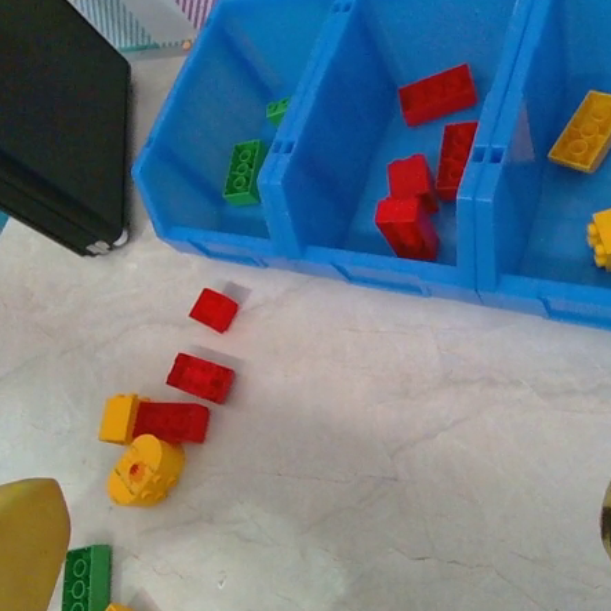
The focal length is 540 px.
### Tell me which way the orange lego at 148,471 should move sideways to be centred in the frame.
Right.

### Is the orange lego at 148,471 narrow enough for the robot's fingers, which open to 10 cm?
Yes.

